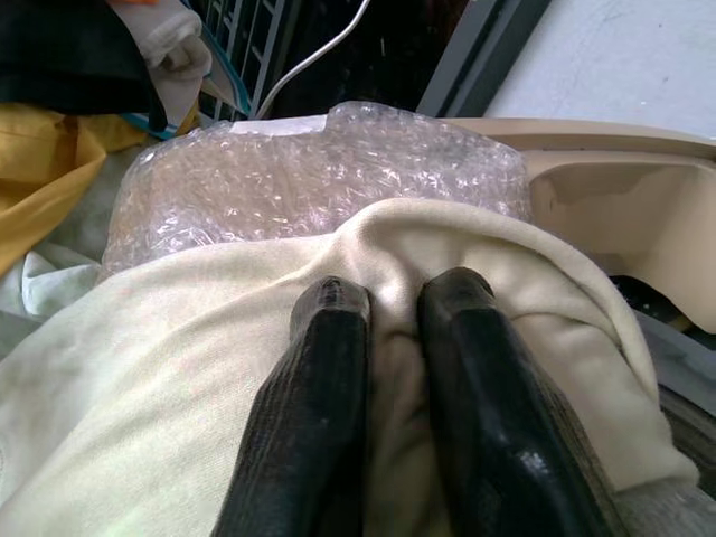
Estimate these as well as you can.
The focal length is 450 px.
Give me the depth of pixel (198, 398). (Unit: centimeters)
Approx. 8.8 cm.
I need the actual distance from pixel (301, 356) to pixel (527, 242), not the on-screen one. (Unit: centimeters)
Approx. 6.5 cm.
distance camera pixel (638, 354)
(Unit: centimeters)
Approx. 10.7 cm.
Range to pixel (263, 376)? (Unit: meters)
Approx. 0.091 m.
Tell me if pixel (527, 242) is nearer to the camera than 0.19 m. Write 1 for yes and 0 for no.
1
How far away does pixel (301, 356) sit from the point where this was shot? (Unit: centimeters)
Approx. 6.8 cm.
